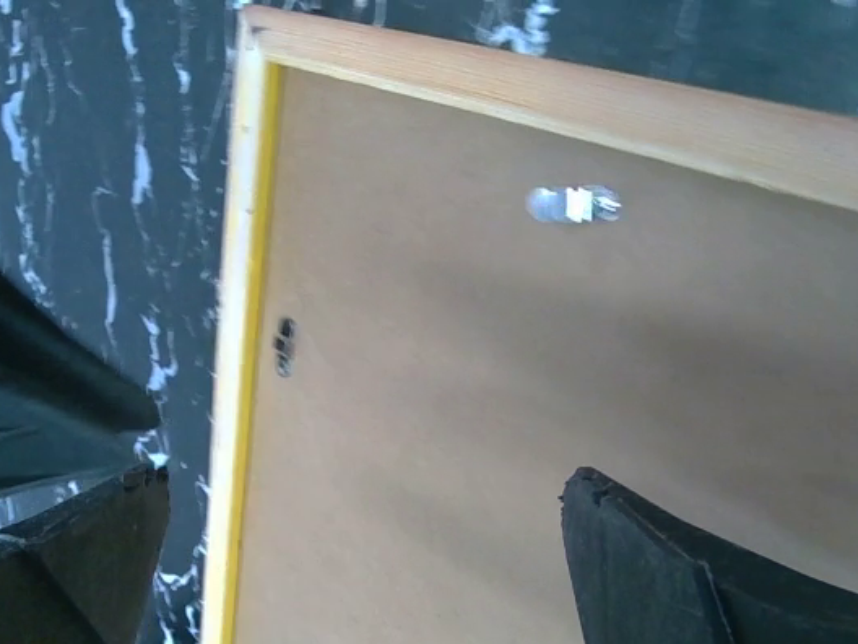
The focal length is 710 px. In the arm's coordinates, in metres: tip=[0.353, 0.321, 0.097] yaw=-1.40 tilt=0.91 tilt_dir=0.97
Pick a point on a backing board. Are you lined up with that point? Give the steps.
Backing board: at (616, 409)
Spot straight below the gripper: (528, 409)
Error right in the picture: about 0.026 m
Error up in the picture: about 0.006 m
Picture right, in the arm's axes = (cos(yaw), sin(yaw)) = (cos(-1.40), sin(-1.40)) = (0.170, -0.985)
Picture up, in the arm's axes = (-sin(yaw), cos(yaw)) = (0.985, 0.170)
Move = error right * picture right + error up * picture up = 0.026 * (0.170, -0.985) + 0.006 * (0.985, 0.170) = (0.010, -0.025) m
Goal = tip + move = (0.353, 0.321) + (0.010, -0.025) = (0.363, 0.296) m
Distance to move = sqrt(0.010^2 + (-0.025)^2) = 0.027 m
Lined up (within 0.02 m)? 0.027 >= 0.02, so no
